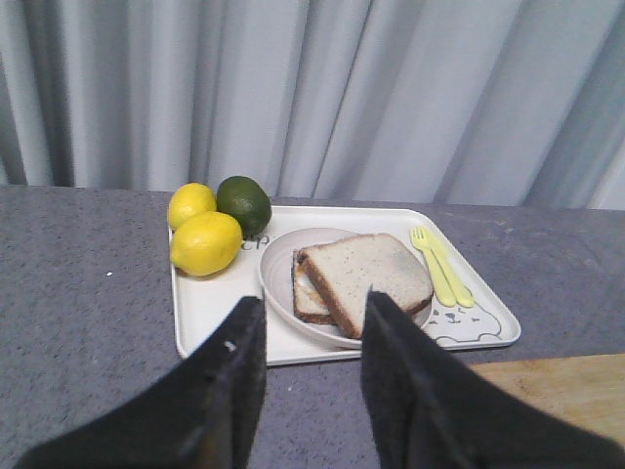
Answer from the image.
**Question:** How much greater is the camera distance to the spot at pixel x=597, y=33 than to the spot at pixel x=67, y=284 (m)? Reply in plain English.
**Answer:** The extra depth of the spot at pixel x=597, y=33 over the spot at pixel x=67, y=284 is 0.246 metres.

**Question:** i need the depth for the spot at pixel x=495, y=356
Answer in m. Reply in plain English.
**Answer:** From the viewpoint of this photo, the spot at pixel x=495, y=356 is 0.512 metres away.

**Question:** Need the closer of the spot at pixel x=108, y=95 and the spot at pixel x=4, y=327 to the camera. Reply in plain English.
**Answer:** Between the spot at pixel x=4, y=327 and the spot at pixel x=108, y=95, the nearer to the camera turns out to be the spot at pixel x=4, y=327.

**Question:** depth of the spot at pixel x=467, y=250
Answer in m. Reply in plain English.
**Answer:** From the viewpoint of this photo, the spot at pixel x=467, y=250 is 0.691 metres away.

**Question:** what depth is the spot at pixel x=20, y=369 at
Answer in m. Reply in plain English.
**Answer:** The depth of the spot at pixel x=20, y=369 is 0.390 metres.

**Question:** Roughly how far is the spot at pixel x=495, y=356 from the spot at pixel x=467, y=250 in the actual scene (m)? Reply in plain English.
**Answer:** distance from the spot at pixel x=495, y=356 to the spot at pixel x=467, y=250 is roughly 0.206 metres

